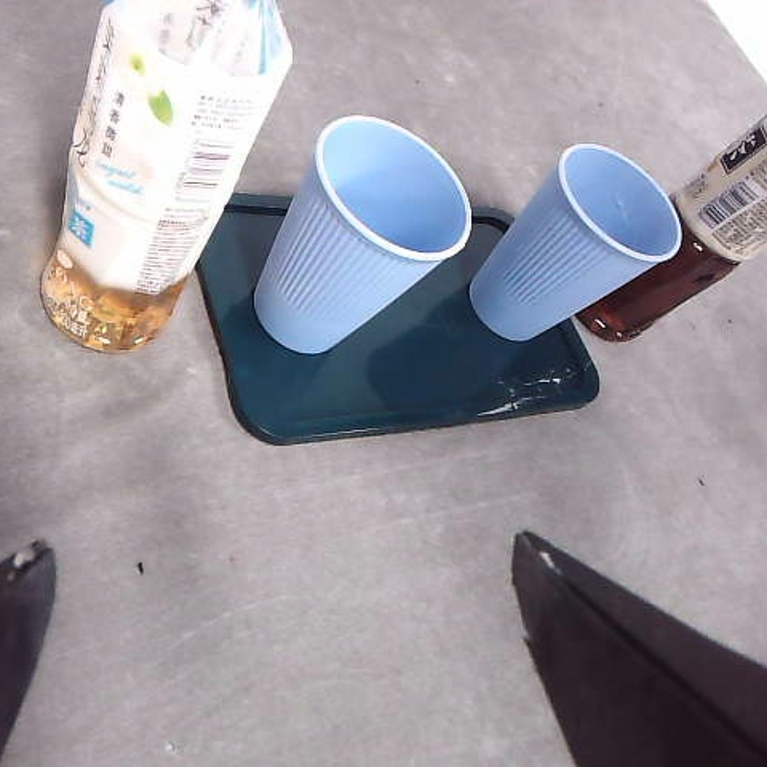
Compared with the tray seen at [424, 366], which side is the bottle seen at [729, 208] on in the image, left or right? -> Right
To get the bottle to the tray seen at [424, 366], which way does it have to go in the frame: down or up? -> Down
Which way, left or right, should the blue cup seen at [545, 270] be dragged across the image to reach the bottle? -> Right
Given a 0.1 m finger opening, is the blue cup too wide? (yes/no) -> No
